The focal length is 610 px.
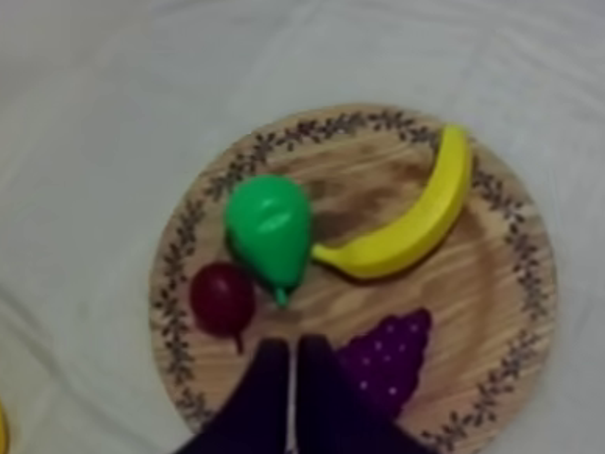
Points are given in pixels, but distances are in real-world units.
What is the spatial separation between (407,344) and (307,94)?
26.8 cm

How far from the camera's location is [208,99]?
583mm

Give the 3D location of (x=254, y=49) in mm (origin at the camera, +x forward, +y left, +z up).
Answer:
(601, 48, 183)

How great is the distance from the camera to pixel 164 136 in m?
0.574

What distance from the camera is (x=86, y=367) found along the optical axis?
0.487 metres

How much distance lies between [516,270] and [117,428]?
0.346 m

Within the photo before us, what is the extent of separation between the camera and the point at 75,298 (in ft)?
1.697

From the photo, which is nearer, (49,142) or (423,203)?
(423,203)

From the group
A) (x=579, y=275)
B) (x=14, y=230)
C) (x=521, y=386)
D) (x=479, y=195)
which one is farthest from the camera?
(x=14, y=230)

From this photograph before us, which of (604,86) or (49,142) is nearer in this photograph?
(604,86)

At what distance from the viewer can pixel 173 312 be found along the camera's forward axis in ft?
1.591

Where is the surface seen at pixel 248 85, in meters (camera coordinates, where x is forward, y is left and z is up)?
(0.582, 0.052, 0.140)

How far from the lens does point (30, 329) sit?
1.678 ft

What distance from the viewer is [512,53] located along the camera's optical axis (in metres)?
0.547

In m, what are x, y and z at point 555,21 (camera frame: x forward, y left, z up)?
(0.555, -0.262, 0.211)

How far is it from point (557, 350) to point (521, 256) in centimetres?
7.9

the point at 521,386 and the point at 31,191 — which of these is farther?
the point at 31,191

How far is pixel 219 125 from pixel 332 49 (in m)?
0.137

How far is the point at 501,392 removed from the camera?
0.414 m

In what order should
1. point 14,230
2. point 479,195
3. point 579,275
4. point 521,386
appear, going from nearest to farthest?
1. point 521,386
2. point 579,275
3. point 479,195
4. point 14,230

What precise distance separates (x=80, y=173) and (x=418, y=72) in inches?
13.61

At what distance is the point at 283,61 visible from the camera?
0.588 metres

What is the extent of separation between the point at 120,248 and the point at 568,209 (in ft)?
1.291
